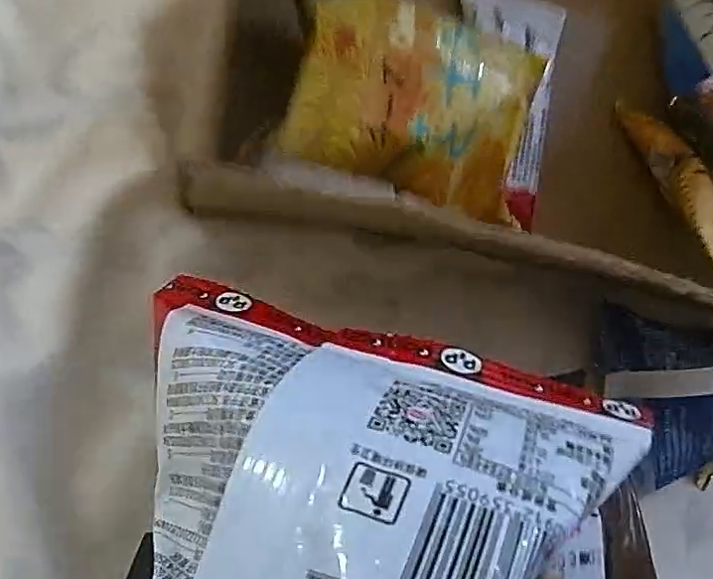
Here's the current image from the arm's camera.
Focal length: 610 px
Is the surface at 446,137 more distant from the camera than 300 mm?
No.
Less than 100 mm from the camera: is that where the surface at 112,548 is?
No.
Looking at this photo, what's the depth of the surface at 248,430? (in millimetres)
87
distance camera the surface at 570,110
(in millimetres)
242
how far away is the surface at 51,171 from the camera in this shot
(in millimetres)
183
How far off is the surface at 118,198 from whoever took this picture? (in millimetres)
184
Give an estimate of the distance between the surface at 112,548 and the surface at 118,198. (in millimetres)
108
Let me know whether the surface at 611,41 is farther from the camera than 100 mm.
Yes.
